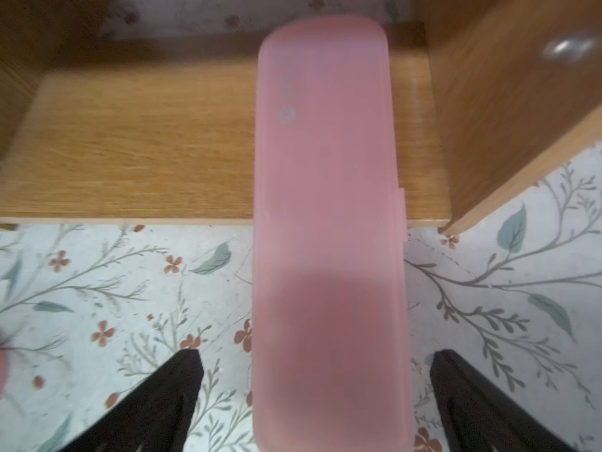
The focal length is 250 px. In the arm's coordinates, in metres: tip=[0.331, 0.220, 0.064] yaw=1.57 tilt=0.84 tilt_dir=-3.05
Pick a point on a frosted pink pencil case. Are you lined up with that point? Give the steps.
Frosted pink pencil case: at (340, 231)
Going straight down, the gripper lands at: (326, 354)
Offset right in the image ≈ 0.010 m
Offset up in the image ≈ 0.054 m
Image right, in the arm's axes = (cos(yaw), sin(yaw)) = (cos(1.57), sin(1.57)) = (0.001, 1.000)
Image up, in the arm's axes = (-sin(yaw), cos(yaw)) = (-1.000, 0.001)
Move = offset right * image right + offset up * image up = 0.010 * (0.001, 1.000) + 0.054 * (-1.000, 0.001) = (-0.054, 0.010) m
Target = tip + move = (0.331, 0.220) + (-0.054, 0.010) = (0.277, 0.230) m
Length of the move = sqrt((-0.054)^2 + 0.010^2) = 0.055 m
Lined up (within 0.02 m)? 0.055 >= 0.02, so no
